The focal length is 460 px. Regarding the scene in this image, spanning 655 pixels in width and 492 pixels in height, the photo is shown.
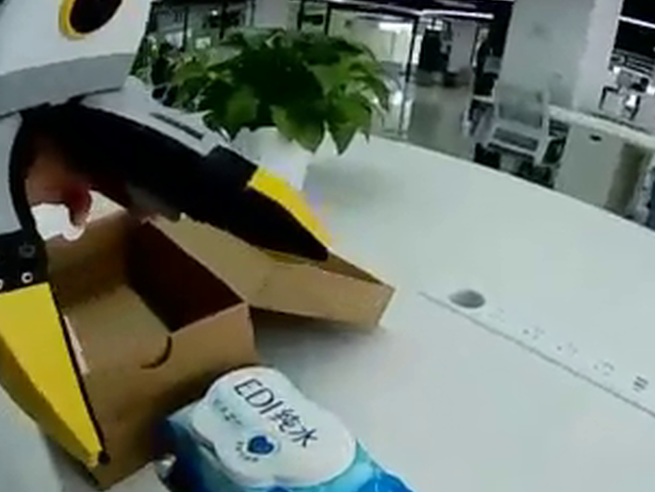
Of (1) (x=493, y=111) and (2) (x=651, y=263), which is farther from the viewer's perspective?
(1) (x=493, y=111)

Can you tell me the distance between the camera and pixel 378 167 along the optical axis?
1.007m

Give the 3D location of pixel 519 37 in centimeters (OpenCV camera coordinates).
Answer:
(203.1, -258.9, 471.3)

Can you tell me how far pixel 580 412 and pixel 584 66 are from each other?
5.218 m

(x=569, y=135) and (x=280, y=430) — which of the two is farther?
(x=569, y=135)

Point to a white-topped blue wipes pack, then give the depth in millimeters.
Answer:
(291, 486), 207 millimeters

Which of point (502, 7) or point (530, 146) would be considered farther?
point (502, 7)

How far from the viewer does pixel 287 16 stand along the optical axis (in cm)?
656.6

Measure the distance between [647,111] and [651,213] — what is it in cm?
273.2

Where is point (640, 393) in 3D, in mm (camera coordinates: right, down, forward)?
(296, 132, 344)

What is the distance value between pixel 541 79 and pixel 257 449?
539.4 cm

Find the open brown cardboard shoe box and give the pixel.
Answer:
(174, 328)

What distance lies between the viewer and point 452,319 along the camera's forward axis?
0.460 metres

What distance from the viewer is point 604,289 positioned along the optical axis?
0.536 meters

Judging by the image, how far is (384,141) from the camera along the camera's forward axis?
1275 millimetres

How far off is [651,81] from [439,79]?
295.6 centimetres

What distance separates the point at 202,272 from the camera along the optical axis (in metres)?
0.378

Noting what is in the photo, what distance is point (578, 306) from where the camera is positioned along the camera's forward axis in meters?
0.490

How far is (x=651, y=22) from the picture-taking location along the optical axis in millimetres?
4495
